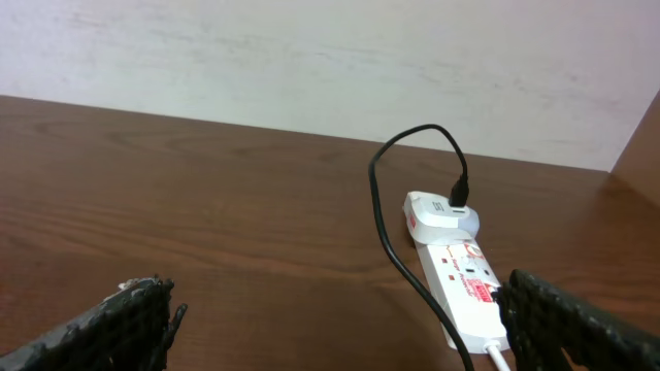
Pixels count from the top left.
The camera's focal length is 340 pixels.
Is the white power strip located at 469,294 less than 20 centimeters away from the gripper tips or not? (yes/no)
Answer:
no
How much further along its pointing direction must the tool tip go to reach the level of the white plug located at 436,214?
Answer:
approx. 22.6 centimeters
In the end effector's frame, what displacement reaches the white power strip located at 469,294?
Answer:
right by 12.5 centimeters, down by 14.0 centimeters and forward by 15.7 centimeters
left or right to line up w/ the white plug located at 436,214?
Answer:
right
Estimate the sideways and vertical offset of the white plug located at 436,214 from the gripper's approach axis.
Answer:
right by 11.0 centimeters and down by 9.9 centimeters
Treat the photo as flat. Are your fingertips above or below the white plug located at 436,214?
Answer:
below
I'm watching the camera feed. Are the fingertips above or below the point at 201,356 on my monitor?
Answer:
above
